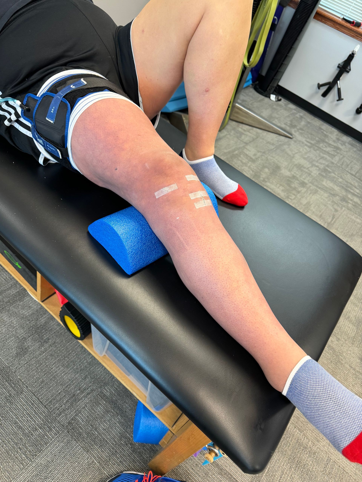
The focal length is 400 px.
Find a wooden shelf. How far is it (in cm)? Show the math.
Position in the image: (117, 372)
Edge pixels: (39, 301), (178, 427)
Apparent span = √((178 − 39)² + (427 − 301)²) = 188 px
Actual span ≈ 53.8 cm
Depth = focal length × actual span ÷ apparent span = 400 × 53.8 ÷ 188 = 114.5 cm
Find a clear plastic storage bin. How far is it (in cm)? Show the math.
Position in the image: (129, 371)
Edge pixels: (91, 325), (165, 406)
Apparent span = √((165 − 91)² + (406 − 325)²) = 110 px
Actual span ≈ 30.8 cm
Depth = focal length × actual span ÷ apparent span = 400 × 30.8 ÷ 110 = 112.0 cm
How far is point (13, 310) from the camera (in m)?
1.452
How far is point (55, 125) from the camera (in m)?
0.945
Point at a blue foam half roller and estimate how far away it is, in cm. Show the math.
Position in the image: (132, 237)
Edge pixels: (102, 245), (218, 215)
Apparent span = √((218 − 102)² + (245 − 215)²) = 120 px
Actual span ≈ 28.3 cm
Depth = focal length × actual span ÷ apparent span = 400 × 28.3 ÷ 120 = 94.3 cm
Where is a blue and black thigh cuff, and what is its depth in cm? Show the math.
Position in the image: (60, 110)
Edge pixels: (34, 139), (95, 75)
Apparent span = √((95 − 34)² + (139 − 75)²) = 88 px
Actual span ≈ 21.1 cm
Depth = focal length × actual span ÷ apparent span = 400 × 21.1 ÷ 88 = 95.9 cm
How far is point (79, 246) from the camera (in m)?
0.978
